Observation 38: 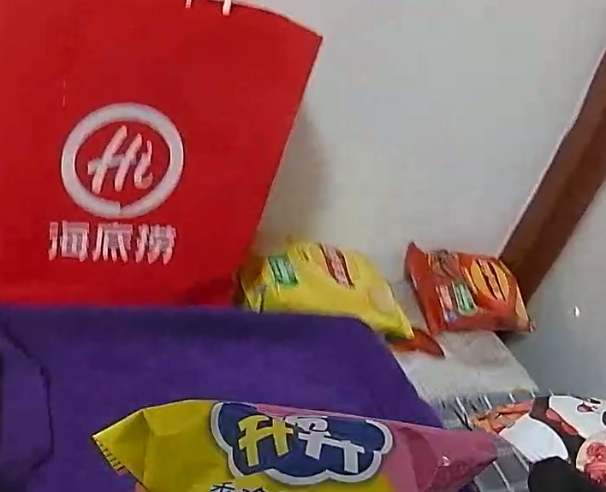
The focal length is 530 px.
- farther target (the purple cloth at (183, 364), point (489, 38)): point (489, 38)
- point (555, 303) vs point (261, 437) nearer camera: point (261, 437)
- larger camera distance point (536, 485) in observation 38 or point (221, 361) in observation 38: point (221, 361) in observation 38
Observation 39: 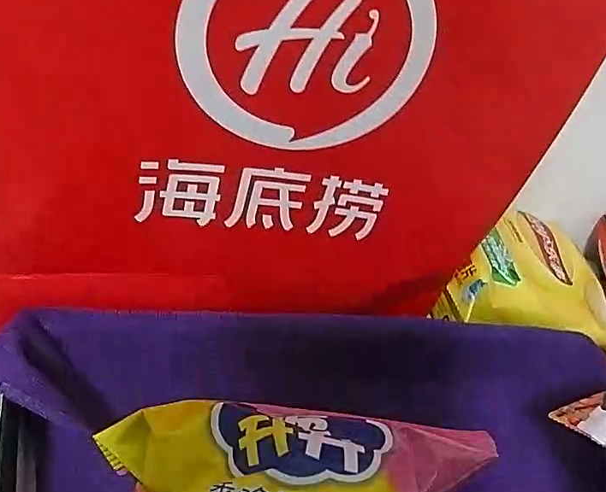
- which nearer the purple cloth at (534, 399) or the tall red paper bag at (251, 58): the tall red paper bag
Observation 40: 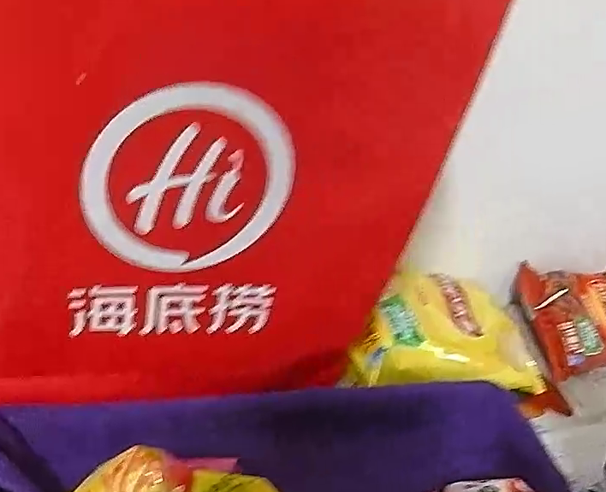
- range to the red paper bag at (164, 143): 7.6 inches
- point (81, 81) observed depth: 6.5 inches
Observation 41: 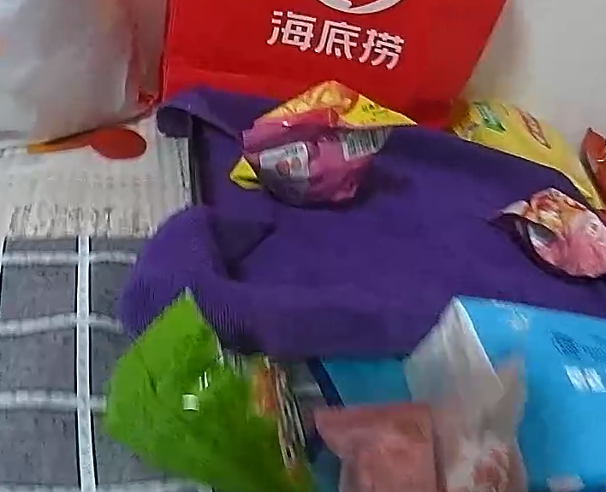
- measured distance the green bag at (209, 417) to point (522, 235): 11.0 inches
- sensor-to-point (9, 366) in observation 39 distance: 6.3 inches
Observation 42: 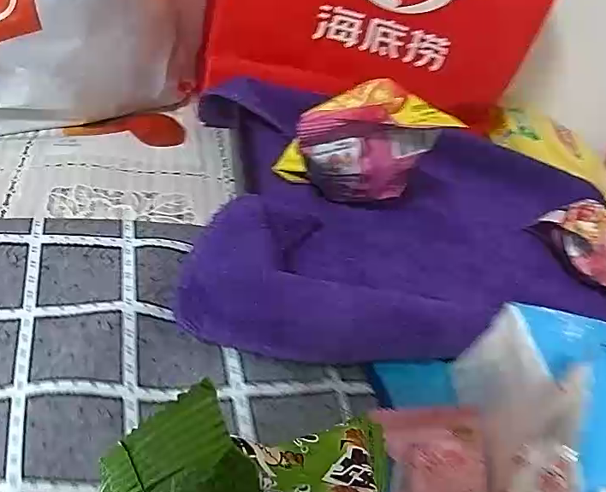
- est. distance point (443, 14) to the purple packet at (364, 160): 6.1 inches
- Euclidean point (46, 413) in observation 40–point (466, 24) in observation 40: 10.3 inches
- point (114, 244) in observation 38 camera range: 14.8 inches
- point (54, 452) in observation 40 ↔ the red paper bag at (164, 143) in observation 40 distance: 6.2 inches
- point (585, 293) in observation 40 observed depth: 20.3 inches
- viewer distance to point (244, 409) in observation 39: 3.8 inches
